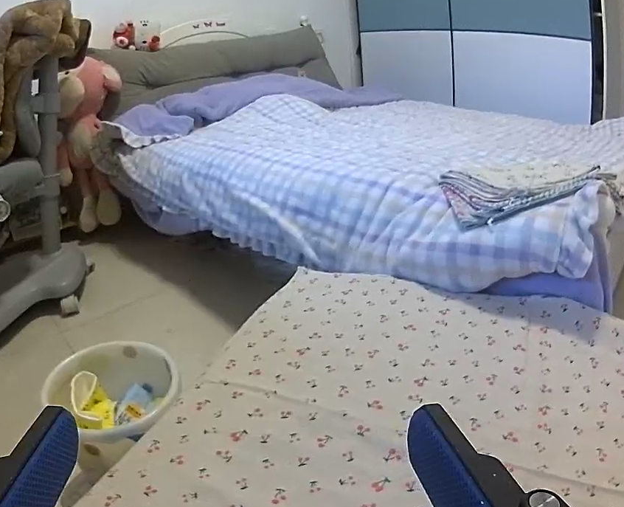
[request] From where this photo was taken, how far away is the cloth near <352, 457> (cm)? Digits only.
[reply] 40.2
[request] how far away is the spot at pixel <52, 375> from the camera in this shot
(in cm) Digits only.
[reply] 52.4
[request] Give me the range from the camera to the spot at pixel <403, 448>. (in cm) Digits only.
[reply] 40.8
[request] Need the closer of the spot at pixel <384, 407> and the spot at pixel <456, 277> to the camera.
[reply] spot at pixel <384, 407>
